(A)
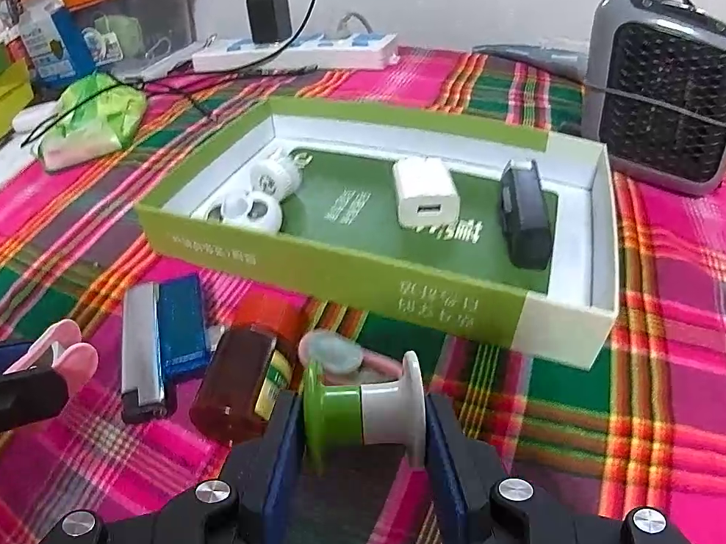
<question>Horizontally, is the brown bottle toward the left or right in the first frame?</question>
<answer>Left.</answer>
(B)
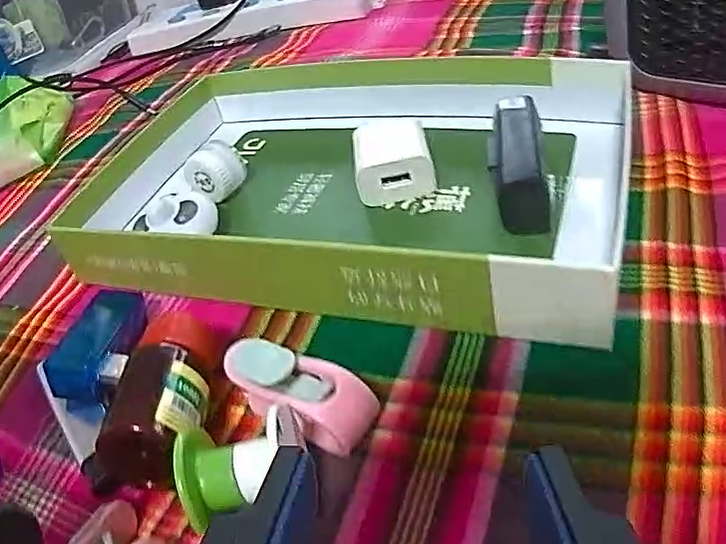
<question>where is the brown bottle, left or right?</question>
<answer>Left.</answer>
